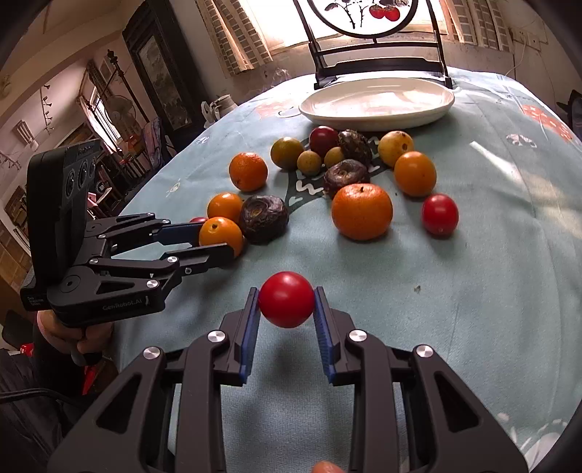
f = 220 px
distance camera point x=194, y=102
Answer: 1324 millimetres
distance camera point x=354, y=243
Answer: 157 millimetres
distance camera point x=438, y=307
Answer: 104 millimetres
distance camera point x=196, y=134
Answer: 1524 millimetres
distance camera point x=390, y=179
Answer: 192 millimetres
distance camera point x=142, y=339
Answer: 151 millimetres
